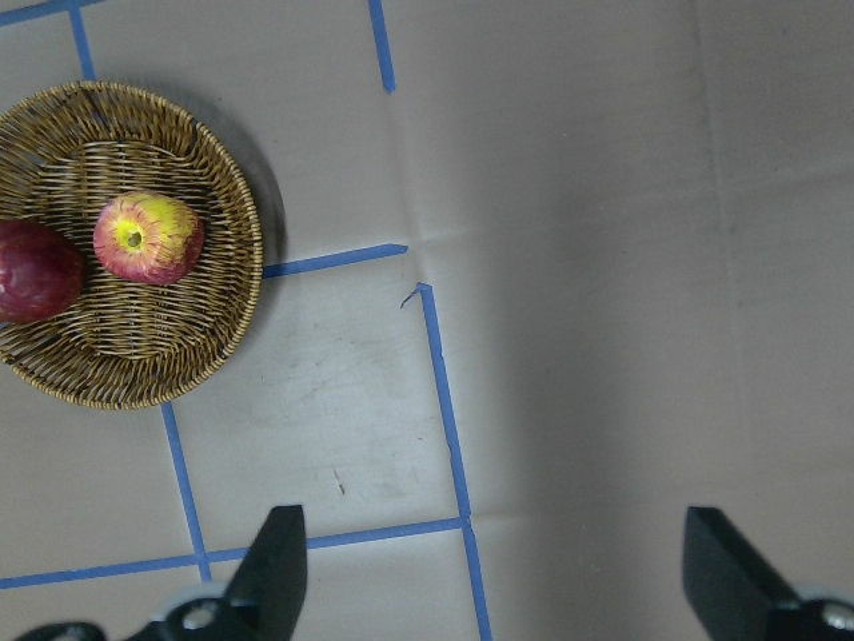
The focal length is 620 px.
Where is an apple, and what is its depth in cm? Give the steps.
Location: (150, 237)
Opposite edges: (137, 280), (159, 194)
Apparent span = sqrt((159 - 137)^2 + (280 - 194)^2) = 89 px
True span ≈ 6.6 cm
Distance from the camera = focal length * true span / apparent span = 620 * 6.6 / 89 = 46.0 cm
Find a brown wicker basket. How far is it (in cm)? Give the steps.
Location: (131, 346)
Opposite edges: (131, 87), (131, 407)
Apparent span = 407 - 87 = 320 px
True span ≈ 24.8 cm
Distance from the camera = focal length * true span / apparent span = 620 * 24.8 / 320 = 48.0 cm
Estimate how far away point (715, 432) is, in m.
0.50
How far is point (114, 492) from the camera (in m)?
0.54
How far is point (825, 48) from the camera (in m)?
0.47
